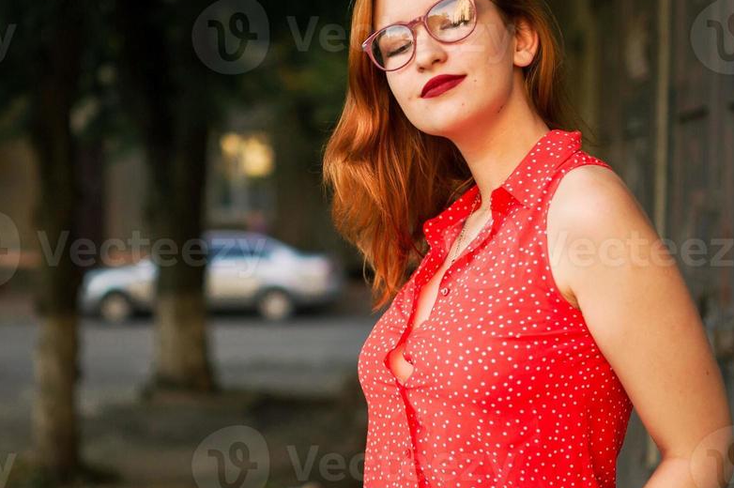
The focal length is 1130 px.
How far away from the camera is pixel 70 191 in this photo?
27.2 ft

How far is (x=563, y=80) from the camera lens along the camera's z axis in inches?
78.1

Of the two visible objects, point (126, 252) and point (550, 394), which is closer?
point (550, 394)

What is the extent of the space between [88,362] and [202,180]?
5.34 meters

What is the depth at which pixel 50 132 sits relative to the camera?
818 centimetres

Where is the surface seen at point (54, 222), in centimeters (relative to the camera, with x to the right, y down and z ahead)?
(-227, -15, 813)

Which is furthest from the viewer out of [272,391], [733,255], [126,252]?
[126,252]

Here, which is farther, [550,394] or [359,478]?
[359,478]

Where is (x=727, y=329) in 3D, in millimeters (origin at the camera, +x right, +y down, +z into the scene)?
(1194, 287, 3828)

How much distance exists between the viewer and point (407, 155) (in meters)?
2.16

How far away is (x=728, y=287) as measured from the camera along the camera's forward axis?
4006mm

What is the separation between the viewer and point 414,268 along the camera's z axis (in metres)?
2.22

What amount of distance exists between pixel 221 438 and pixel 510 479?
921cm

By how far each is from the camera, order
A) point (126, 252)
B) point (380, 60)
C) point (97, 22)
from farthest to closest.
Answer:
point (126, 252) > point (97, 22) > point (380, 60)

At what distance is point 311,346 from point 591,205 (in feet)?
54.6

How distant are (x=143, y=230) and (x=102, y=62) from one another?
17.1 metres

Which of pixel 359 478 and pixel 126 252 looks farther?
pixel 126 252

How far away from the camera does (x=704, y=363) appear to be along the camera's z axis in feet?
5.10

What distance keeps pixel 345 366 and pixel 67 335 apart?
783 centimetres

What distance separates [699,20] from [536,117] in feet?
8.69

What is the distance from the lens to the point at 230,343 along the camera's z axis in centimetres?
1853

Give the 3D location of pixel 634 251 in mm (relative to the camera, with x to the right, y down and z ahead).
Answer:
(358, 10, 1544)

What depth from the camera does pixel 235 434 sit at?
1080cm
